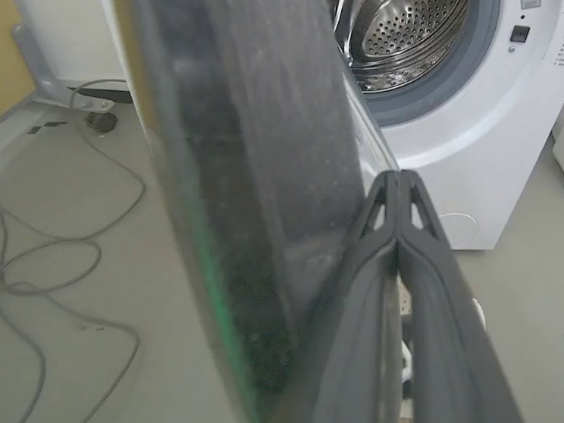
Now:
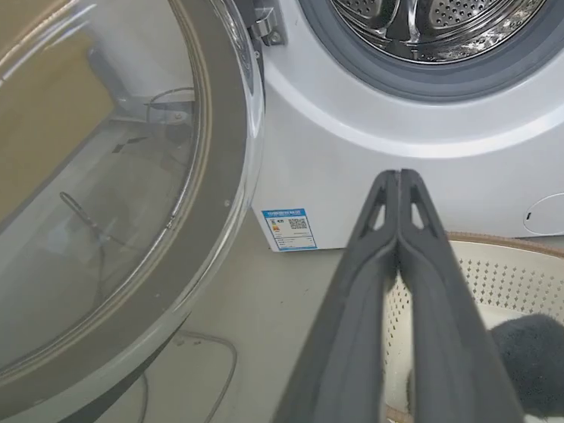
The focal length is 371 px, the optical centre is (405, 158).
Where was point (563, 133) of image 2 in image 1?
[452, 163]
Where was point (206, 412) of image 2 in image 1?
[102, 392]
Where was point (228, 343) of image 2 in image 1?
[131, 329]
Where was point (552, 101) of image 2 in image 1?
[444, 136]
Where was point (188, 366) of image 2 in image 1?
[88, 350]
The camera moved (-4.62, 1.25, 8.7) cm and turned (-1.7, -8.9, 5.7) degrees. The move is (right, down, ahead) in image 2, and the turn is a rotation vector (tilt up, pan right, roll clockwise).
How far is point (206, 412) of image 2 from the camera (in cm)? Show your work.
In image 1: (102, 392)
Lens distortion: too large to triangulate
Depth by eye ≈ 50.6 cm
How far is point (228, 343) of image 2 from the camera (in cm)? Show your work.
In image 1: (131, 329)
Lens distortion: too large to triangulate
Depth by eye ≈ 58.0 cm
